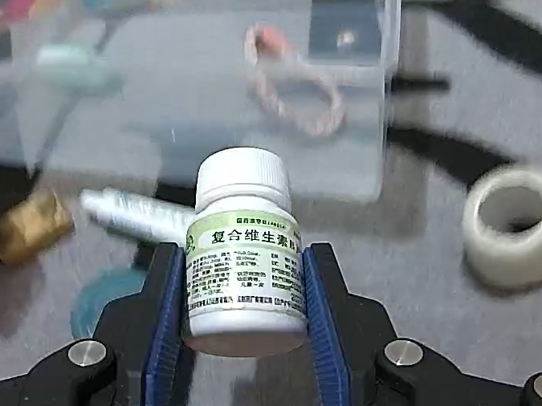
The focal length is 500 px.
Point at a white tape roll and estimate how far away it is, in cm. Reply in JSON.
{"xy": [513, 215], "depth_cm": 16.1}
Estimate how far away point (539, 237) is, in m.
0.136
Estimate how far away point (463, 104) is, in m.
0.220
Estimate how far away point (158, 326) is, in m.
0.087
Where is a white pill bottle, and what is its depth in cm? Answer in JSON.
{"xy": [246, 306], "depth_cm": 9.8}
